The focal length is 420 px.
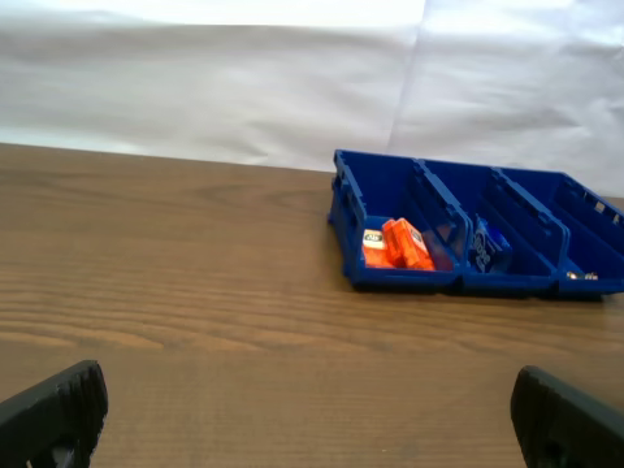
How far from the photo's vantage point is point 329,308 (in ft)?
1.224

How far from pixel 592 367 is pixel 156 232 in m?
0.420

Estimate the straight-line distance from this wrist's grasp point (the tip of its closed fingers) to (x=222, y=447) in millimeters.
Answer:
187

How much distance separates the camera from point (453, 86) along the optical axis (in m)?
0.574

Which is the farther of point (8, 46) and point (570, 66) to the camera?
point (570, 66)

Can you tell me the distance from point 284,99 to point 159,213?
0.225 metres

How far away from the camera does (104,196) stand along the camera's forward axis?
0.477 m

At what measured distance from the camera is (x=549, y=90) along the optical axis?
59.5 cm

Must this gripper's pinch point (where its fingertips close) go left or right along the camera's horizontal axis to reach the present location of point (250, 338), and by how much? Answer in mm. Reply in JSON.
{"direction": "left", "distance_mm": 46}

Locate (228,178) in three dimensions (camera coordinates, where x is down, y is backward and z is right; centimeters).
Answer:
(-7.4, -56.1, -11.2)

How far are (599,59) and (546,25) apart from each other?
0.329ft

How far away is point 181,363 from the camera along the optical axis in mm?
299

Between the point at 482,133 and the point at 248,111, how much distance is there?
337 millimetres

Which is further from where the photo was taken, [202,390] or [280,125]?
[280,125]

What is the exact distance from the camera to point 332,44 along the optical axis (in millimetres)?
526

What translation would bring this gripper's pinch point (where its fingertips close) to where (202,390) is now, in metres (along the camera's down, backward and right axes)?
(0.070, -0.186, -0.072)

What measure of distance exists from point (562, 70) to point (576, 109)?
68mm

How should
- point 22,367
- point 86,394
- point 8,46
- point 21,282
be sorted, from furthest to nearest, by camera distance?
point 8,46
point 21,282
point 22,367
point 86,394

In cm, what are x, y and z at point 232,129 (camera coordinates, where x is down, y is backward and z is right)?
(-14.3, -57.4, -11.0)

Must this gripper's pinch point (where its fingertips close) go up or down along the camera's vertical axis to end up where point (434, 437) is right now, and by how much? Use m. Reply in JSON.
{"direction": "down", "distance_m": 0.098}

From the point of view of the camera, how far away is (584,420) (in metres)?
0.071

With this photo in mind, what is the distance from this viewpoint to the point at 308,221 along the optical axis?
497 millimetres

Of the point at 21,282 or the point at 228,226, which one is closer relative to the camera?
the point at 21,282

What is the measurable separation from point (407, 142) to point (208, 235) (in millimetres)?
327

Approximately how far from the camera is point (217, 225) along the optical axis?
462 millimetres

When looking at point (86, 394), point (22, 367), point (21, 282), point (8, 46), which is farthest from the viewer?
point (8, 46)

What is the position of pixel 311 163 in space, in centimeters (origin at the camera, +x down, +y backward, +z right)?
(-10.2, -61.1, -0.1)
